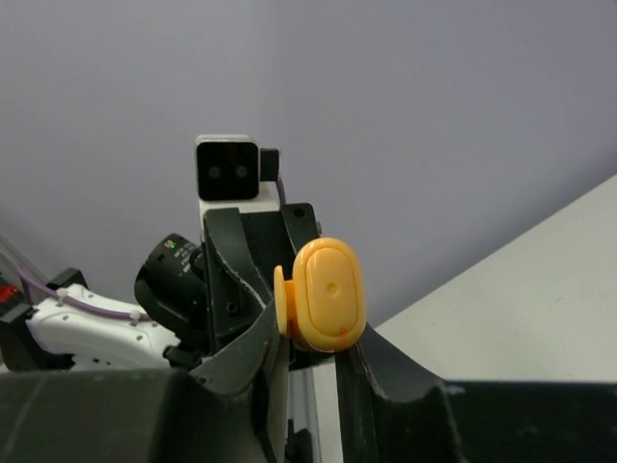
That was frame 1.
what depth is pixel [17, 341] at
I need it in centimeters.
40.1 cm
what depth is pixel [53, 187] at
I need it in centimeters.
65.7 cm
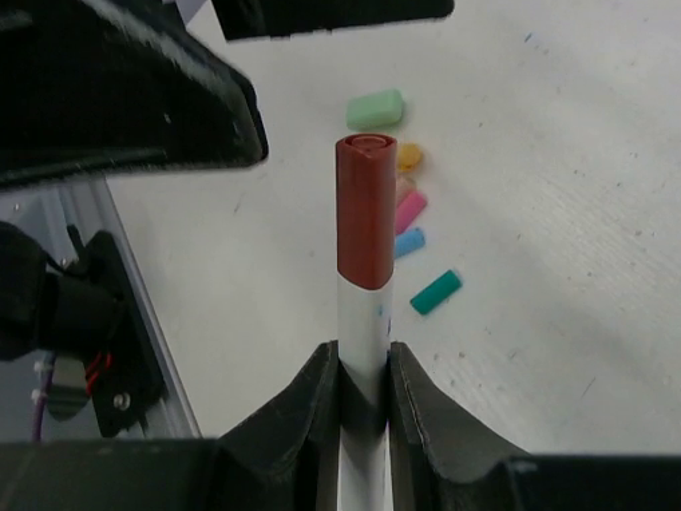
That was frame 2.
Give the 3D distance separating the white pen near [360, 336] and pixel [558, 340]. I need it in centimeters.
18.4 cm
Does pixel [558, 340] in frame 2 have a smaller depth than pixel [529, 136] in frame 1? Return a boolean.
True
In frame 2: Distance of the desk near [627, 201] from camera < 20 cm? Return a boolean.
False
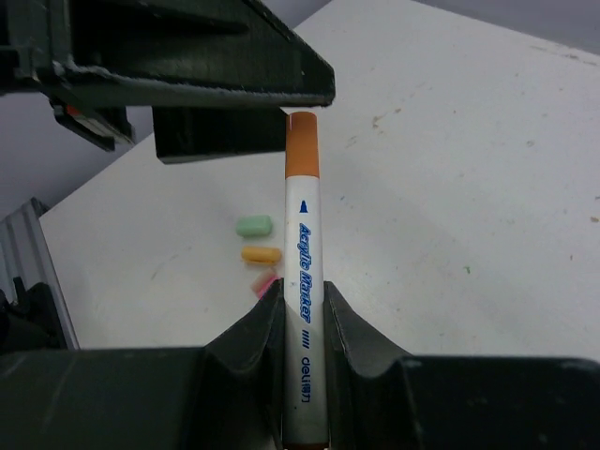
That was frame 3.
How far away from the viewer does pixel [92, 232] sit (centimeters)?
53.2 cm
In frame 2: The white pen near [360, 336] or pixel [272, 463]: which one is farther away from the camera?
The white pen near [360, 336]
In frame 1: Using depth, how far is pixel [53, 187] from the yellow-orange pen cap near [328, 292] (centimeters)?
72.2 cm
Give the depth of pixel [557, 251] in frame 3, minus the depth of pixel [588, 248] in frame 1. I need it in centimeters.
-22.0 cm
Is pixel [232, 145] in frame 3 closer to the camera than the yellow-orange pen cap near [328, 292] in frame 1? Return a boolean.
False
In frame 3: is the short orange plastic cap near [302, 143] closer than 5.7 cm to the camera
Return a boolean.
False
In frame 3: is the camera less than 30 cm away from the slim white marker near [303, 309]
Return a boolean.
True
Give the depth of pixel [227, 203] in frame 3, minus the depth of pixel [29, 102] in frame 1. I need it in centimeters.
-12.9 cm
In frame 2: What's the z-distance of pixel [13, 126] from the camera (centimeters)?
9.0 cm
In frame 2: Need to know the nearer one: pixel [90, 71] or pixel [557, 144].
Pixel [90, 71]
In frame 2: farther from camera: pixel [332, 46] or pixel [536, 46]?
Pixel [332, 46]
